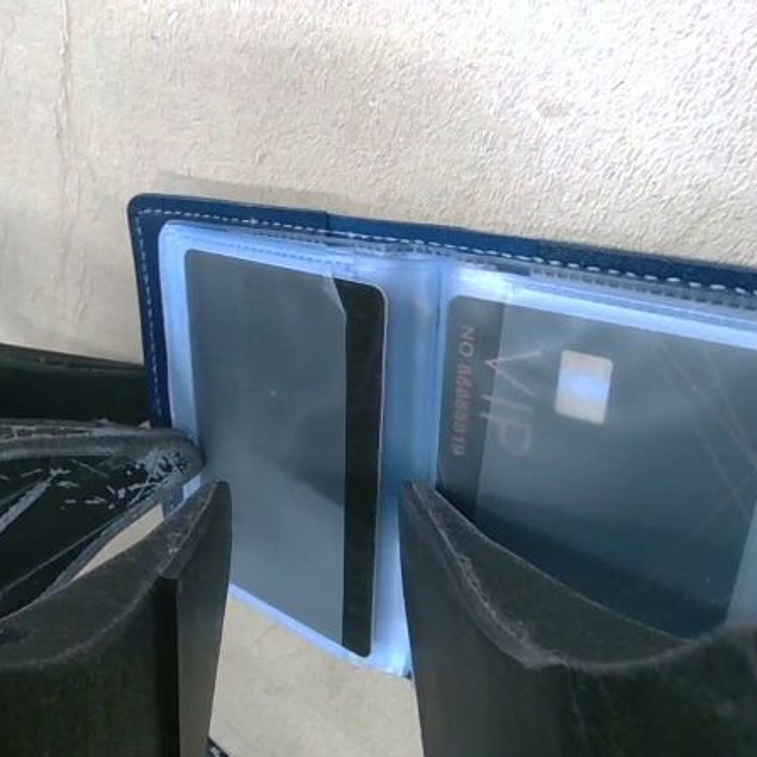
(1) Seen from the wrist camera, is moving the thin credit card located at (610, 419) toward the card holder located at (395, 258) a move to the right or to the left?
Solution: Left
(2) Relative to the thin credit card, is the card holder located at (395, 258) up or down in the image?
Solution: Up
